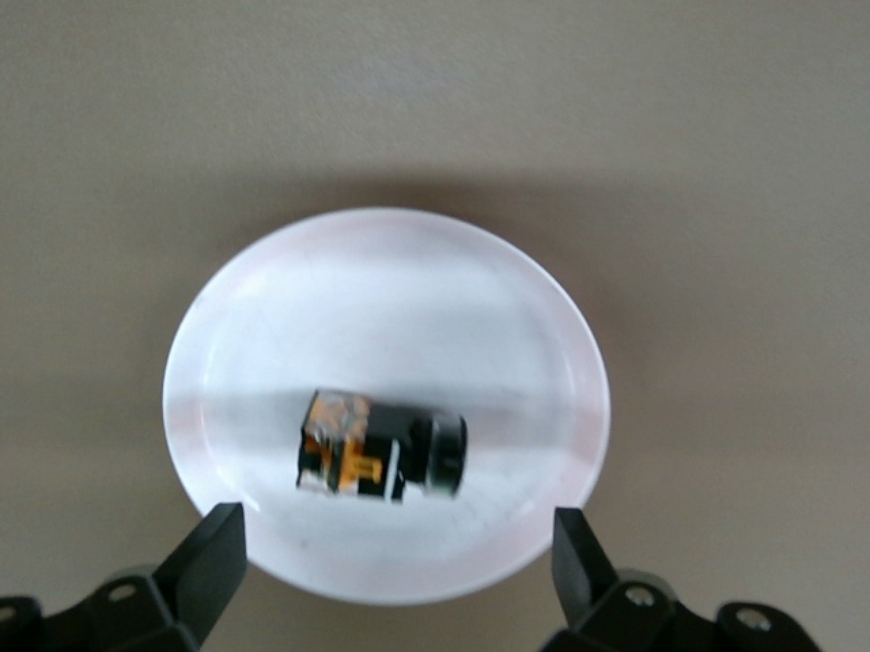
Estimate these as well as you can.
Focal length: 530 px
[request] Between the orange switch and the pink plate located at (394, 270), which one has the shorter length in reality?
[reply] the orange switch
[request] Relative to the pink plate located at (394, 270), how far left/right, up/down and forward/back is the orange switch located at (379, 444), using the camera's directions?
[reply] left: 0.005 meters, down: 0.069 meters, back: 0.010 meters
